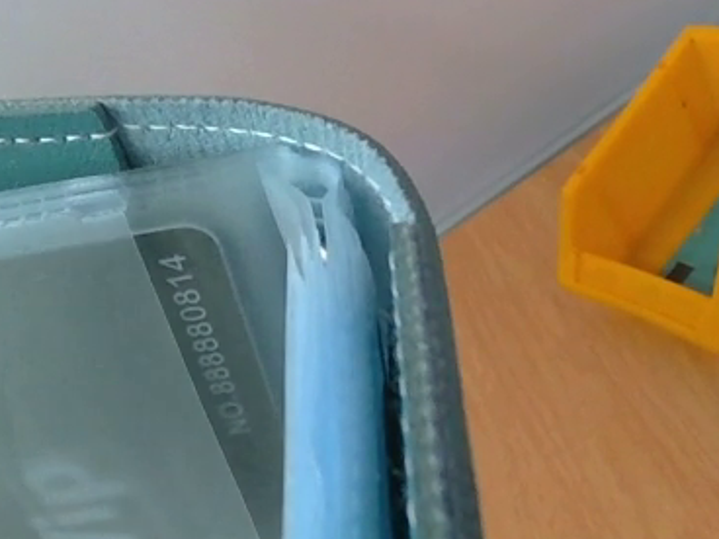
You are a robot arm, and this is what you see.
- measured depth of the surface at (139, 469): 10.5 cm
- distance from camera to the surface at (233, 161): 8.1 cm
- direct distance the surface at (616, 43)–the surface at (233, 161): 62.3 cm
